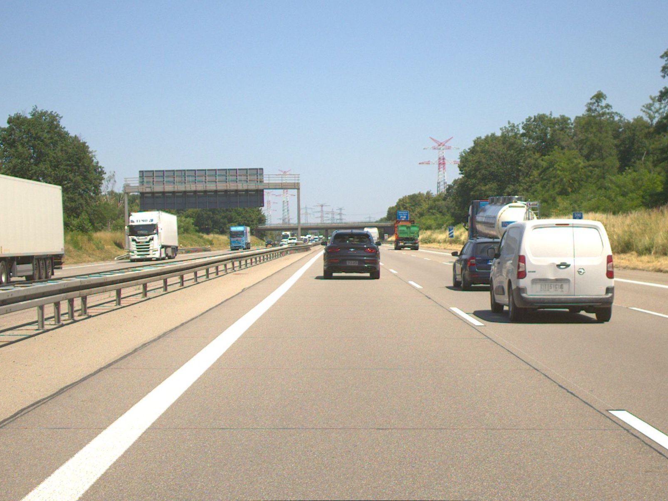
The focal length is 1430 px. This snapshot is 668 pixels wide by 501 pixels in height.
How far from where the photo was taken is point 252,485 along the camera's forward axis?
878cm

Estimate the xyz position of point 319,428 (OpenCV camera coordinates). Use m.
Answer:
(-0.12, 1.39, 11.31)

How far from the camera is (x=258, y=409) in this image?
12517mm

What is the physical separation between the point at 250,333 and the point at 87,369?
6.20 m

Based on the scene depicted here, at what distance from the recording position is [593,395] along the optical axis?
44.8 feet

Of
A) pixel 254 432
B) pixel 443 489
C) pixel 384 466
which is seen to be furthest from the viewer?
pixel 254 432

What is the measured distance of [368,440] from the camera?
10.6m

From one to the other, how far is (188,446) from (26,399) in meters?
3.39

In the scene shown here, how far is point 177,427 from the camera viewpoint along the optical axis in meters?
11.4

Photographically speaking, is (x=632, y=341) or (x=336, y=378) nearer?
(x=336, y=378)

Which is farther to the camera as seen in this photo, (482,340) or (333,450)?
(482,340)

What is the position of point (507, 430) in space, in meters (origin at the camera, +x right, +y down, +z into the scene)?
(1.35, 1.40, 11.17)

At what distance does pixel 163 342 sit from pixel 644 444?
10458 mm

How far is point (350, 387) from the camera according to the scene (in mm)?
14297

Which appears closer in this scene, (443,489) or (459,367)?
(443,489)

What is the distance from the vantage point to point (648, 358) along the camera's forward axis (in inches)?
697

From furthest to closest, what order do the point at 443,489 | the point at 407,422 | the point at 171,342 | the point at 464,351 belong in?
1. the point at 171,342
2. the point at 464,351
3. the point at 407,422
4. the point at 443,489

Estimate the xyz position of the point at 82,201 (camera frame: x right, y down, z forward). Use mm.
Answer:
(-11025, -2114, 62682)

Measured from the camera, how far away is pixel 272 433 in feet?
36.5

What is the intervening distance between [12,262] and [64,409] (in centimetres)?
3804

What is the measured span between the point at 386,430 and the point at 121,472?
8.53ft

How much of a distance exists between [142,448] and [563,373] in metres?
6.89

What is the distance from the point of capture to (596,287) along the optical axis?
2322 centimetres
